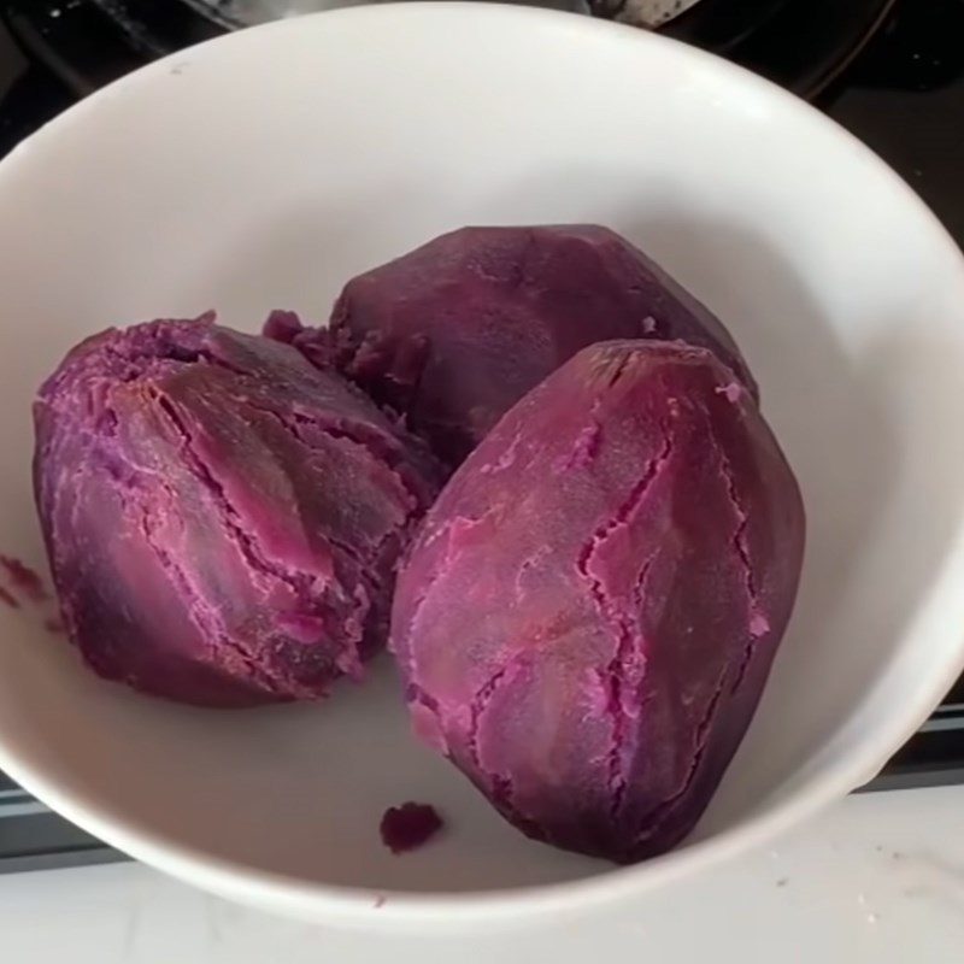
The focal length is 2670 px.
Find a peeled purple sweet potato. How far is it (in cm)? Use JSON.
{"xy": [604, 598], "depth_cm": 48.1}
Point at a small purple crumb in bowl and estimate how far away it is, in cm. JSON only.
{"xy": [409, 826], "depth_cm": 52.8}
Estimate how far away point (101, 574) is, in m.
0.52
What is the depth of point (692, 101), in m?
0.60
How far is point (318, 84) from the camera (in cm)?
60.6
